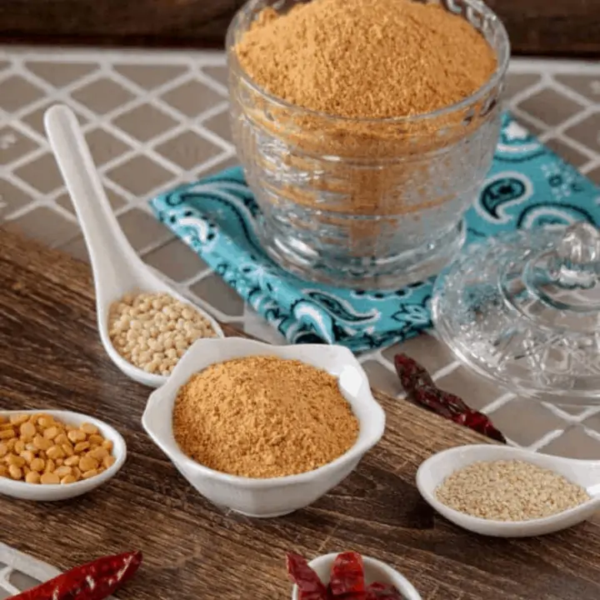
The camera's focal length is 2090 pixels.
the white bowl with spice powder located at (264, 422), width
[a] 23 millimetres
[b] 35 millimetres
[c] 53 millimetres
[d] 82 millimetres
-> d
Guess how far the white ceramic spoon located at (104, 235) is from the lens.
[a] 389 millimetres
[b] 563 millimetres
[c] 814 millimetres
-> c
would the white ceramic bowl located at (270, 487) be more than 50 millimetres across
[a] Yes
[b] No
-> a
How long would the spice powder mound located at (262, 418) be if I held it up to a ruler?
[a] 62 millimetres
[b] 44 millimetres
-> a
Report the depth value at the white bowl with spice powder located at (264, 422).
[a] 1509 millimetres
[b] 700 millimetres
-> b
